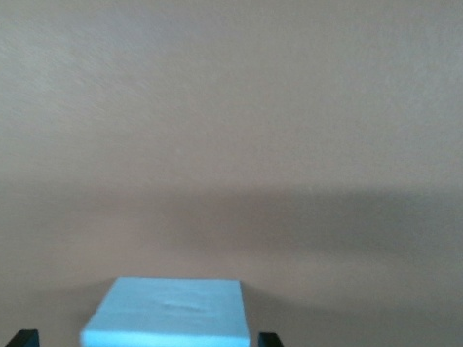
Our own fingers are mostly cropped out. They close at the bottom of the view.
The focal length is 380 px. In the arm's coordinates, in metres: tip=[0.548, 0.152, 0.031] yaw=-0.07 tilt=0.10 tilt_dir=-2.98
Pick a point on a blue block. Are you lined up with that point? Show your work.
Blue block: pixel (167, 341)
Spot straight below the gripper: (152, 341)
Offset right in the image ≈ 0.010 m
Offset up in the image ≈ 0.015 m
Image right, in the arm's axes = (cos(yaw), sin(yaw)) = (cos(-0.07), sin(-0.07)) = (0.998, -0.070)
Image up, in the arm's axes = (-sin(yaw), cos(yaw)) = (0.070, 0.998)
Move = offset right × image right + offset up × image up = 0.010 × (0.998, -0.070) + 0.015 × (0.070, 0.998) = (0.011, 0.014) m
Goal = tip + move = (0.548, 0.152) + (0.011, 0.014) = (0.559, 0.166) m
Length of the move = √(0.011² + 0.014²) = 0.018 m
Lined up (within 0.02 m)? 0.018 < 0.02, so yes
